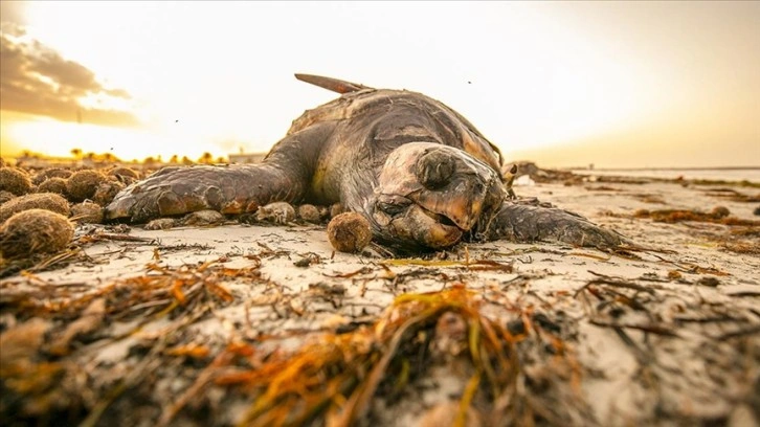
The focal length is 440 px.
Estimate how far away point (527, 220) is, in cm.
66.9
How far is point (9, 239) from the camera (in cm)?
37.0
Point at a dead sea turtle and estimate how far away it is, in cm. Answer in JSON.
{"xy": [374, 175], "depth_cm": 62.6}
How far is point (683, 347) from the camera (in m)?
0.27
